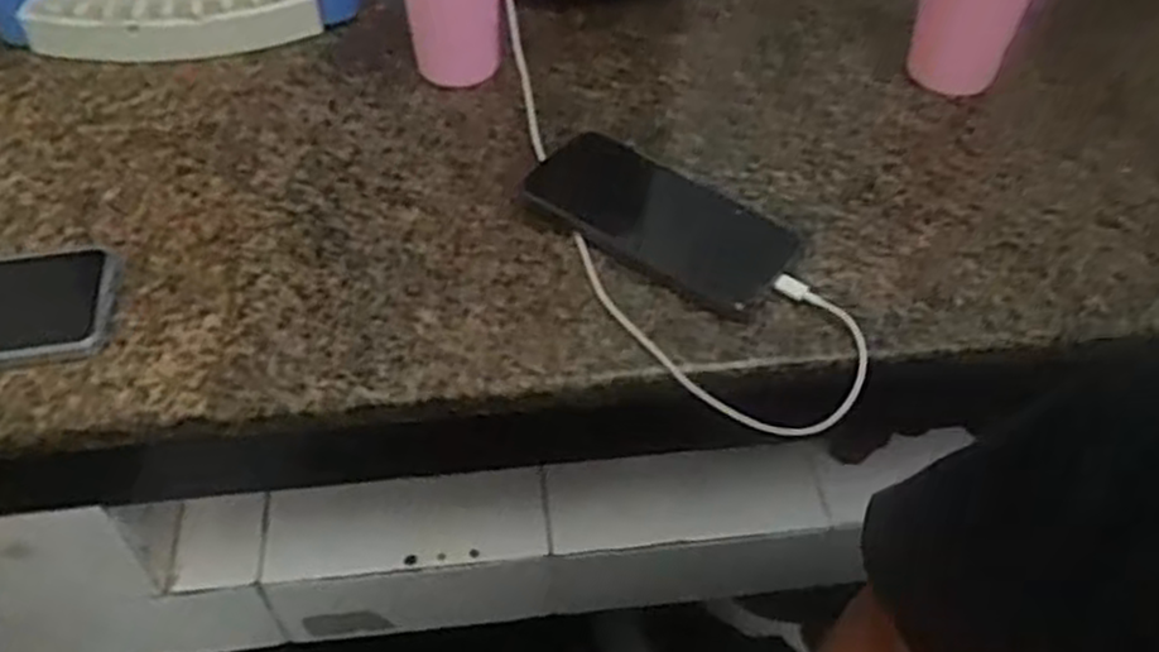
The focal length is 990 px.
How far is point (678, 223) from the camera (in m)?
0.61
